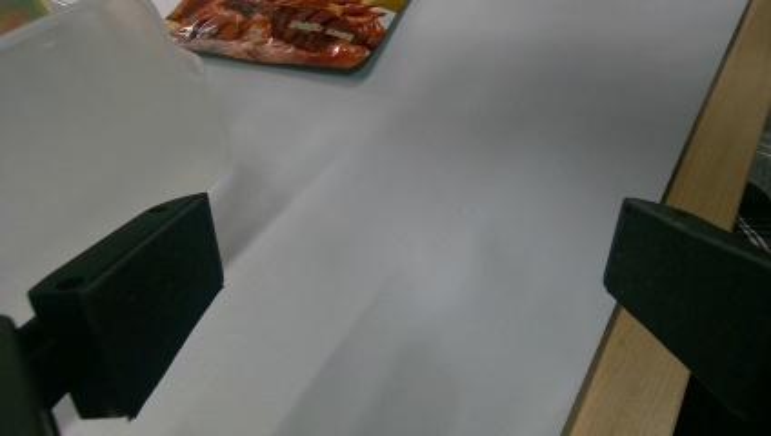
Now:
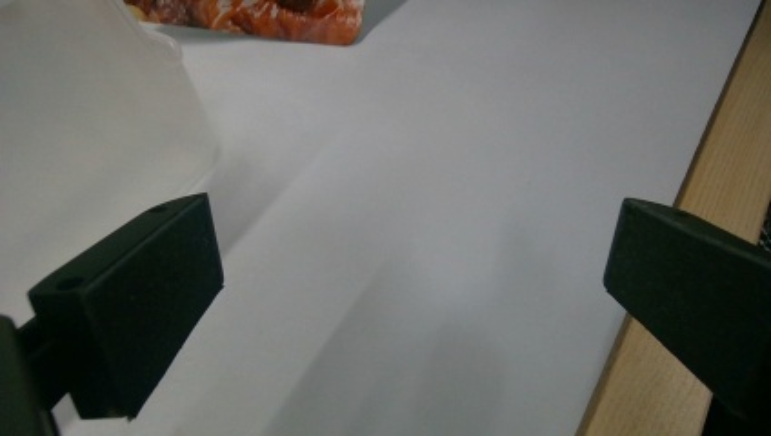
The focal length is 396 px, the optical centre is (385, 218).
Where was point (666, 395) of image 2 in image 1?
[641, 403]
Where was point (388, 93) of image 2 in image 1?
[391, 119]
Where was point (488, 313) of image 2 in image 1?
[479, 323]
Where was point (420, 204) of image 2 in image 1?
[419, 221]
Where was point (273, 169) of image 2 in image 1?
[281, 182]
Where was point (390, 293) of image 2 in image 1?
[388, 301]
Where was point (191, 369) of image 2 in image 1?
[195, 365]
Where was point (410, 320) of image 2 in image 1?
[406, 327]
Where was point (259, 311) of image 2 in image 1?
[263, 313]
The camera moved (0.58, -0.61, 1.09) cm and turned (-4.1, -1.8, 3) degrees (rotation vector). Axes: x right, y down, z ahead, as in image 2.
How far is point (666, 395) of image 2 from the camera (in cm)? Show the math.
Match in image 1: (641, 403)
Lens distortion: small
Without the rotation = (641, 403) rotated by (4.1, 1.8, -3) degrees = (660, 359)
Parallax in y = 359 - 395 = -36 px
Pixels from centre = 359 - 218 = 141 px
Depth = (focal length × move down - pixels from centre × move ahead) / parallax = (396 × (-0.61) - 141 × 1.09) / (-36) = (-241.56 - 153.69) / (-36) = -395.25 / (-36) = 11.0 cm
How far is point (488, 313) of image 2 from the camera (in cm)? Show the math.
Match in image 1: (479, 323)
Lens distortion: small
Without the rotation = (479, 323) rotated by (4.1, 1.8, -3) degrees = (495, 289)
Parallax in y = 289 - 313 = -24 px
Pixels from centre = 289 - 218 = 71 px
Depth = (focal length × move down - pixels from centre × move ahead) / parallax = (396 × (-0.61) - 71 × 1.09) / (-24) = (-241.56 - 77.39) / (-24) = -318.95 / (-24) = 13.3 cm
